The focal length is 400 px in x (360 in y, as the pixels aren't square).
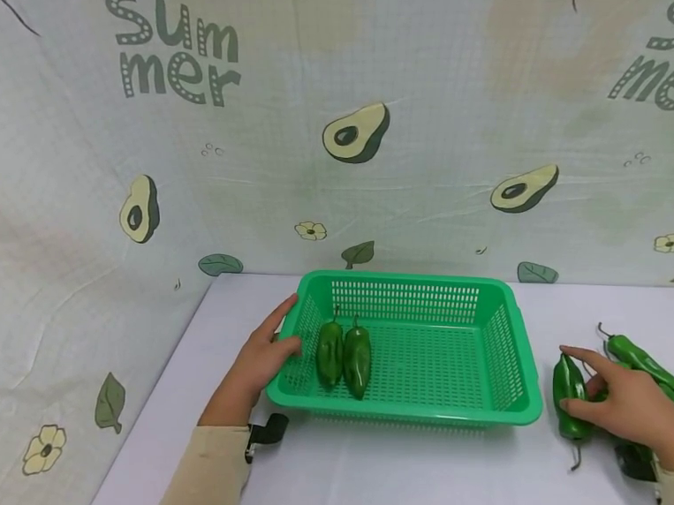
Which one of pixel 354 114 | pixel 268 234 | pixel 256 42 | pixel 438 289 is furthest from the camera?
pixel 268 234

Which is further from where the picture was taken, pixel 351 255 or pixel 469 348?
pixel 351 255

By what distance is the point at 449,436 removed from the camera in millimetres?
555

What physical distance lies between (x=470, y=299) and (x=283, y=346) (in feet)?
1.061

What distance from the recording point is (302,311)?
647mm

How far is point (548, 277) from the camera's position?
76.5cm

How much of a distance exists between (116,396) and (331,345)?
30.4 cm

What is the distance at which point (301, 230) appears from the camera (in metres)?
0.730

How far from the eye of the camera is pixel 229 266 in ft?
2.776

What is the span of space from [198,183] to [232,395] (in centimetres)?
37.6

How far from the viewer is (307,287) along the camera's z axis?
2.207ft

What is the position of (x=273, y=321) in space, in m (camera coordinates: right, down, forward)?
(-0.092, 0.113, 0.602)

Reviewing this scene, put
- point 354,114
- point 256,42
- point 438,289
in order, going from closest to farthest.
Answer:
point 256,42 → point 354,114 → point 438,289

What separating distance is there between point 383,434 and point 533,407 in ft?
0.677

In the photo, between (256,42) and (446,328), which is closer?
(256,42)

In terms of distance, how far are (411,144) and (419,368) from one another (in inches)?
15.08

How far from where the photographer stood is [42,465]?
1.489 feet

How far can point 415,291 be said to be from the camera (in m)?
0.679

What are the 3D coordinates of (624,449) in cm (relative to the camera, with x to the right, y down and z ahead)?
(35.8, 27.3, 47.8)

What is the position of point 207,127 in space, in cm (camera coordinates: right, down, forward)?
(-18.3, -19.8, 59.0)

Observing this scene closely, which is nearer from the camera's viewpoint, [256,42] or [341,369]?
[256,42]

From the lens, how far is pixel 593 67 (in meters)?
0.461

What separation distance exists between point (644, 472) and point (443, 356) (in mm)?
293
